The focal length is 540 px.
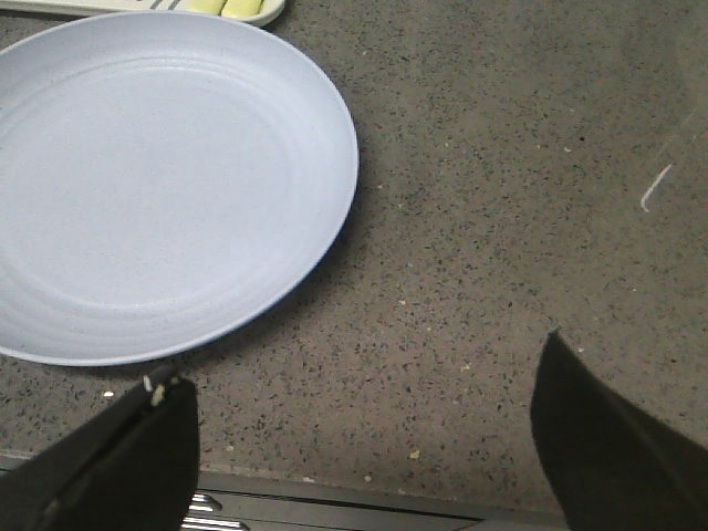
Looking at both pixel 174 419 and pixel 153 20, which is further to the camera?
pixel 153 20

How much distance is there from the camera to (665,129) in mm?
344

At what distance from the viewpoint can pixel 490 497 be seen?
8.91 inches

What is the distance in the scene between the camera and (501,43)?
1.248ft

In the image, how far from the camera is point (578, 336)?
266 mm

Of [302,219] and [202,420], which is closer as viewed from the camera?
[202,420]

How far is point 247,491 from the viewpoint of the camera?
228mm

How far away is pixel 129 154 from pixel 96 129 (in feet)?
0.09

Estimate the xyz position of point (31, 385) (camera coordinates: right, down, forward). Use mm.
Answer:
(-142, 59, 244)

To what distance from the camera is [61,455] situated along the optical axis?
0.263ft

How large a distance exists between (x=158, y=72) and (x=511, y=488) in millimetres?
301

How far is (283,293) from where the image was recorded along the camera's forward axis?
0.24 m

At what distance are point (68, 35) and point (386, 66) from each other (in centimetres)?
19.4

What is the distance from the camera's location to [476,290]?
0.908 feet

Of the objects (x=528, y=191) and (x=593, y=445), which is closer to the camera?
(x=593, y=445)

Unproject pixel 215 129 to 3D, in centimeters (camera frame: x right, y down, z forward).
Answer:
(-8.0, -7.2, 32.2)

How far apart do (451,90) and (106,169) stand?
0.706 feet

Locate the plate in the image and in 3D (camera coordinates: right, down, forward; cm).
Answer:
(167,178), at (-10.1, -4.1, 30.3)
